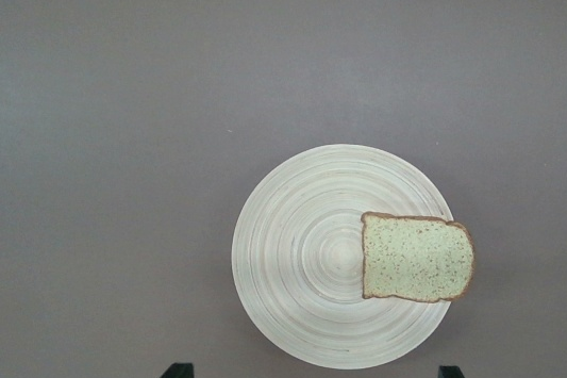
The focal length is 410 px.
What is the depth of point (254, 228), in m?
0.546
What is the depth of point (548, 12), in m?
0.525
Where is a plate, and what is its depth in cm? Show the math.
Location: (296, 244)
Endpoints: (337, 367), (345, 145)
Size in the image = √((345 − 337)² + (367 − 145)²) = 222 px
Real size ≈ 29.8 cm
Depth = focal length × real size ÷ size in the image = 410 × 29.8 ÷ 222 = 55.0 cm
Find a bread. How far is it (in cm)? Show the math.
Location: (419, 258)
Endpoints: (364, 254), (473, 262)
Size in the image = √((473 − 364)² + (262 − 254)²) = 109 px
Real size ≈ 13.8 cm
Depth = focal length × real size ÷ size in the image = 410 × 13.8 ÷ 109 = 51.9 cm
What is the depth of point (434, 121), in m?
0.549
